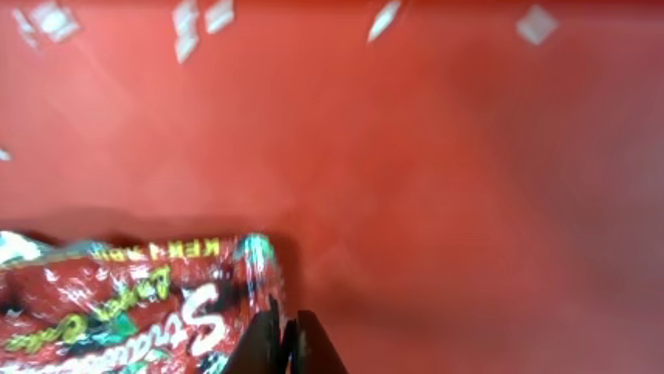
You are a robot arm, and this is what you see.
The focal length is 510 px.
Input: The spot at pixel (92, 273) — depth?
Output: The camera is 10.3 cm from the spot at pixel (92, 273).
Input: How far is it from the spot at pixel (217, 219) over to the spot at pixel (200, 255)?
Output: It's about 0.8 cm.
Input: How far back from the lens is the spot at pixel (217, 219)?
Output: 10.6 cm or so.
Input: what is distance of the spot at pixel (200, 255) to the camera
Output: Approximately 10.3 cm.
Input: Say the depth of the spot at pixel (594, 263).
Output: The spot at pixel (594, 263) sits about 10.9 cm away.
